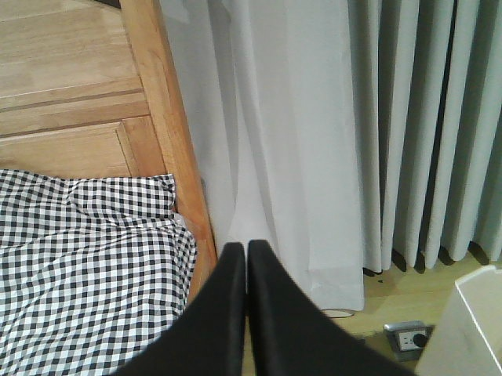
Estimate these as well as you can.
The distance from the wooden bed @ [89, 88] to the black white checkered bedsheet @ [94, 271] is 37.3 cm.
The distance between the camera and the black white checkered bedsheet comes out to 72.8 cm.
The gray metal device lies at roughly 109.6 cm from the camera.
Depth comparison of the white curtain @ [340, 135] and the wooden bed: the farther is the white curtain.
